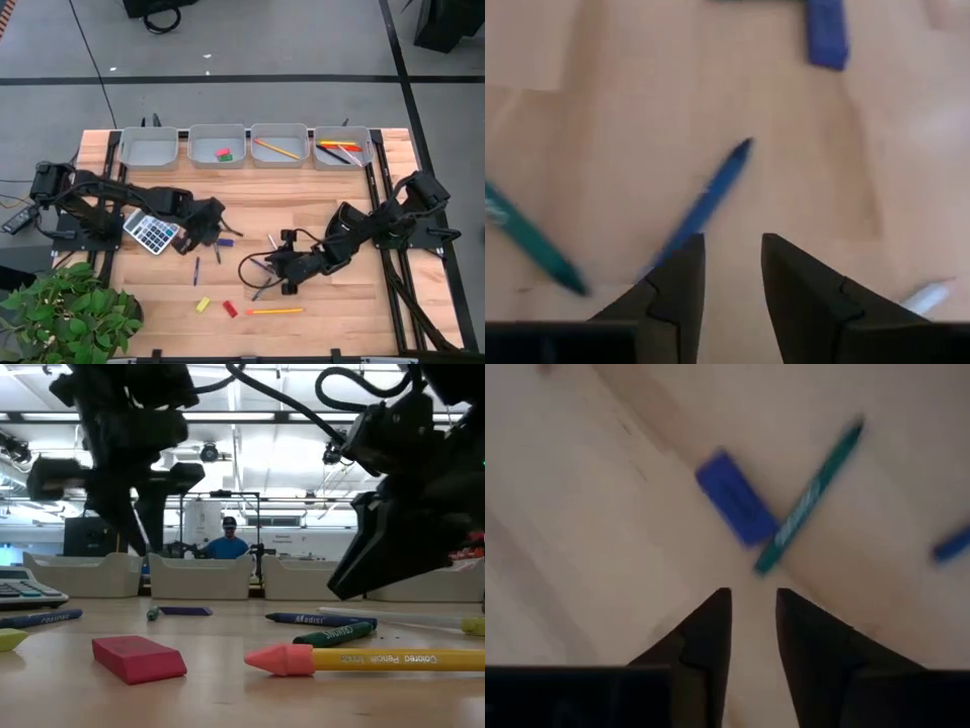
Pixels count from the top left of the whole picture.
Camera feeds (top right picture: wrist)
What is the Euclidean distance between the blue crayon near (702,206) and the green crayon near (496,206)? 7.1 cm
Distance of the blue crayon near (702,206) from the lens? 13.3 cm
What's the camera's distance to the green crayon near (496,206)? 11.4 cm
